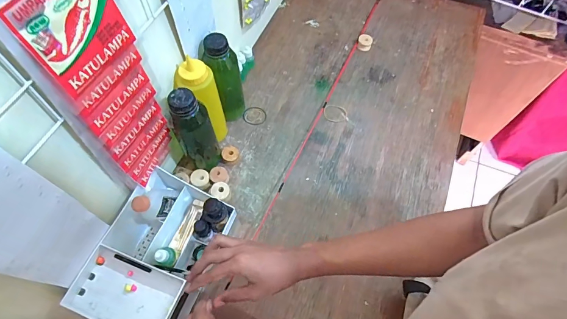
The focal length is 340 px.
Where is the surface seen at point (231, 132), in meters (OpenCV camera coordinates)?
(-0.106, -0.056, 0.703)

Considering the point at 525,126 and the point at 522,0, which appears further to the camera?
the point at 525,126

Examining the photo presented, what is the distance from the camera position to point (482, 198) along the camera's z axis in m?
1.500

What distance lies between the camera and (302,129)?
0.714 meters

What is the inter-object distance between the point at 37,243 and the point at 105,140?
131 millimetres

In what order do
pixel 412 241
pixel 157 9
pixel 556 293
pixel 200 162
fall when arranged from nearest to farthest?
pixel 556 293, pixel 412 241, pixel 157 9, pixel 200 162

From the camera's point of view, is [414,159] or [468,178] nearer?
[414,159]

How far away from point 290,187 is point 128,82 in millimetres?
339

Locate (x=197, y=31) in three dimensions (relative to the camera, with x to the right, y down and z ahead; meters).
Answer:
(-0.139, -0.207, 0.551)

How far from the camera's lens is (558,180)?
26.7 centimetres

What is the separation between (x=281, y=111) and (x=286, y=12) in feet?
1.033

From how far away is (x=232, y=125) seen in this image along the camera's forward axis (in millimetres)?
710

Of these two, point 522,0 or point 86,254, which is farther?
point 522,0

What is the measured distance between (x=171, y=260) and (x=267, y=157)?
26.2 centimetres

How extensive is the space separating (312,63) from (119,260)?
1.857 ft

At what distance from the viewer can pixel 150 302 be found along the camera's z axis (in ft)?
1.555

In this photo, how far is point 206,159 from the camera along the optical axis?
2.078 feet

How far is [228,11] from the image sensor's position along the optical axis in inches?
26.51

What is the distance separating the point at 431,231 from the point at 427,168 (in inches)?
11.80

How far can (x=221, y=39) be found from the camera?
566 mm

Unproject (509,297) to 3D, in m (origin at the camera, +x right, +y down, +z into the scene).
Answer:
(0.176, 0.107, 0.266)

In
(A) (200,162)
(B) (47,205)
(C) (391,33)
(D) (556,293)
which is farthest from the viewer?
(C) (391,33)

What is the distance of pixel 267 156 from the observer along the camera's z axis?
26.78 inches
